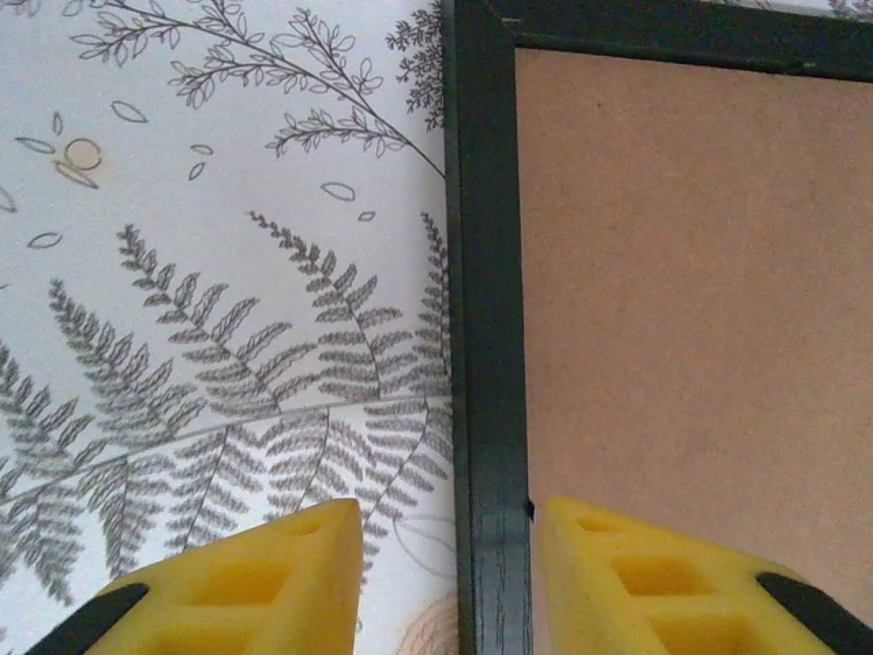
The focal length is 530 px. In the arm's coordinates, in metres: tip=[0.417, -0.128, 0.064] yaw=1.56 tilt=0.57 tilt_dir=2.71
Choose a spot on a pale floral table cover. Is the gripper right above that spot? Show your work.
Pale floral table cover: pixel (225, 294)
Going straight down, the gripper lands at: (405, 471)
Gap right in the image ≈ -0.044 m
Gap up in the image ≈ 0.046 m
Image right, in the arm's axes = (cos(yaw), sin(yaw)) = (cos(1.56), sin(1.56)) = (0.011, 1.000)
Image up, in the arm's axes = (-sin(yaw), cos(yaw)) = (-1.000, 0.011)
Move = gap right * image right + gap up * image up = -0.044 * (0.011, 1.000) + 0.046 * (-1.000, 0.011) = (-0.046, -0.043) m
Target = tip + move = (0.417, -0.128) + (-0.046, -0.043) = (0.371, -0.171) m
Distance to move = sqrt((-0.046)^2 + (-0.043)^2) = 0.063 m
Lined up (within 0.02 m)? 0.063 >= 0.02, so no
